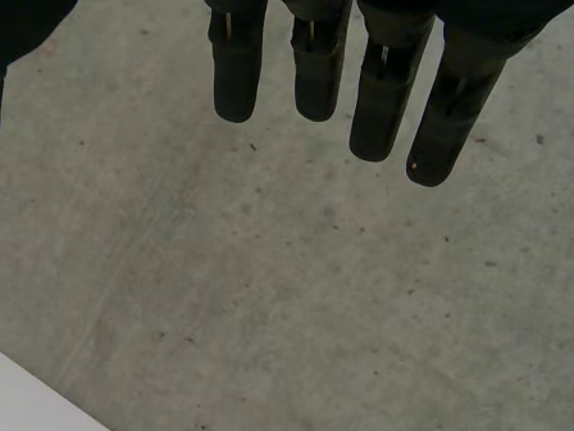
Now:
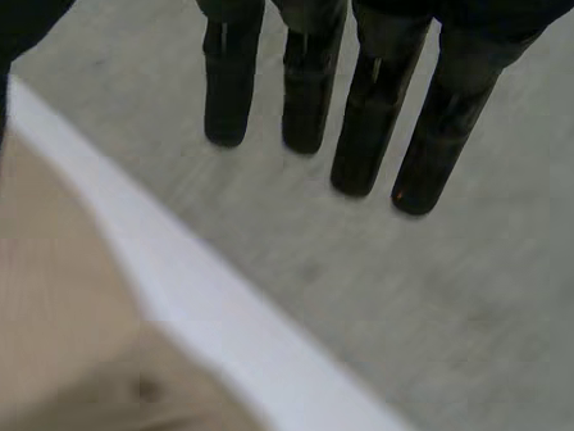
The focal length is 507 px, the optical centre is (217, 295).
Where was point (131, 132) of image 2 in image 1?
[9, 315]
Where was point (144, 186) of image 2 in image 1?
[27, 365]
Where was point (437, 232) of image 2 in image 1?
[305, 384]
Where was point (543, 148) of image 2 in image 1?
[375, 304]
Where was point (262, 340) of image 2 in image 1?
out of view
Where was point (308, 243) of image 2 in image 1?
[192, 404]
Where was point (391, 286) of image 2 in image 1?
out of view
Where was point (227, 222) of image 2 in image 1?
[114, 392]
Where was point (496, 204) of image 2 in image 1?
[348, 354]
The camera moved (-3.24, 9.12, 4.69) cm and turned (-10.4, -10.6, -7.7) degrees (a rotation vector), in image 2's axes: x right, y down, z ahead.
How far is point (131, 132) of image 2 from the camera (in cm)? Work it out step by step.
Same point in image 1: (9, 315)
Lens distortion: small
Corrected for the turn = (9, 315) rotated by (10.4, 10.6, 7.7) degrees = (115, 203)
Shift in y = 203 − 132 = 71 px
Pixels from centre = 203 − 295 = -92 px
Depth = (focal length × move down − pixels from centre × move ahead) / shift = (507 × 9.12 − (-92) × 4.69) / 71 = (4623.84 − (-431.48)) / 71 = 5055.32 / 71 = 71.2 cm
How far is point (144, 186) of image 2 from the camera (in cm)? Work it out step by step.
Same point in image 1: (27, 365)
Lens distortion: small
Corrected for the turn = (27, 365) rotated by (10.4, 10.6, 7.7) degrees = (128, 253)
Shift in y = 253 − 186 = 67 px
Pixels from centre = 253 − 295 = -42 px
Depth = (focal length × move down − pixels from centre × move ahead) / shift = (507 × 9.12 − (-42) × 4.69) / 67 = (4623.84 − (-196.98)) / 67 = 4820.82 / 67 = 72.0 cm
